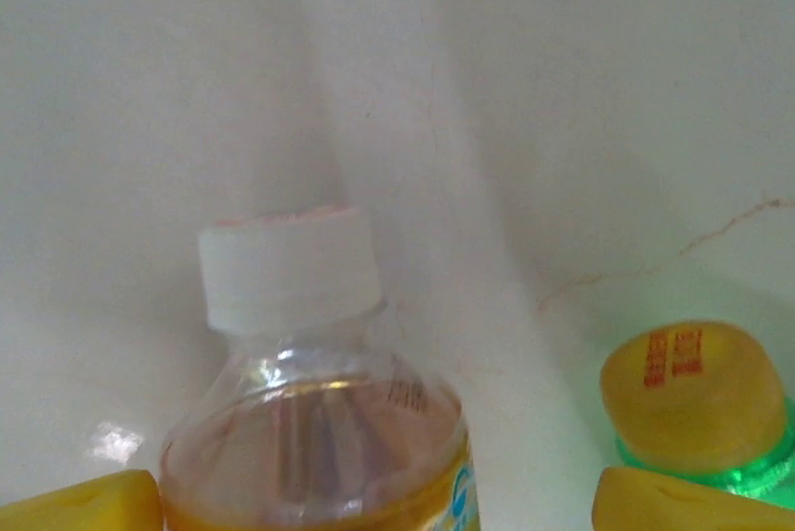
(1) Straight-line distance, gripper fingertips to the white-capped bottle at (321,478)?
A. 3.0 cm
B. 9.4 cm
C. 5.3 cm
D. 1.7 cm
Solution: D.
